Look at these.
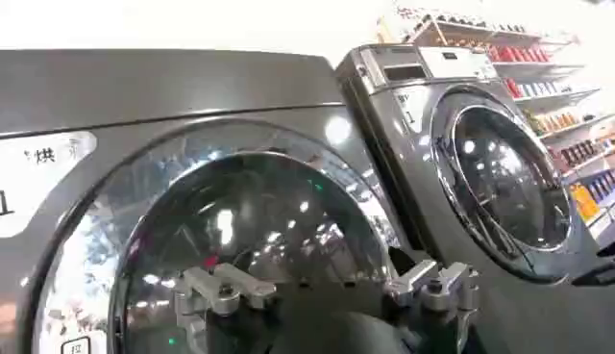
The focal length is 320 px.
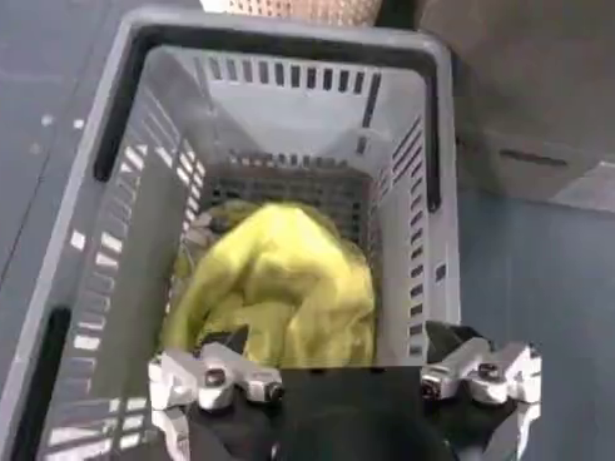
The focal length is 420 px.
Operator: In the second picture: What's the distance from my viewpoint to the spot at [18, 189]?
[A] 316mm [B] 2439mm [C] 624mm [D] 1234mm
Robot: C
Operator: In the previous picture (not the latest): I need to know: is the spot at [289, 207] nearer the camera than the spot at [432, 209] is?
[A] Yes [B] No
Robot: A
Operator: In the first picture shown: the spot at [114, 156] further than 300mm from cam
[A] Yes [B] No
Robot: A
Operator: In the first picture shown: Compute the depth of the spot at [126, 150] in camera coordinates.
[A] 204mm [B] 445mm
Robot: B
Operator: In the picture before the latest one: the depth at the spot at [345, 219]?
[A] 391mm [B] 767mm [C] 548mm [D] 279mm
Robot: C
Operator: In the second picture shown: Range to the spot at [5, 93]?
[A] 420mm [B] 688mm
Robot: B
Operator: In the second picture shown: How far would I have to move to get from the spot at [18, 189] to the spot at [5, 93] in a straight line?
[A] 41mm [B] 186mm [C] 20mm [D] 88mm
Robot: B
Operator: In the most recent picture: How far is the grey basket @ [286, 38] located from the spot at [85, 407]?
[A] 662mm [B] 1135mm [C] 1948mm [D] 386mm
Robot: D
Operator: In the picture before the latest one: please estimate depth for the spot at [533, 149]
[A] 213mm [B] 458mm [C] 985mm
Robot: C
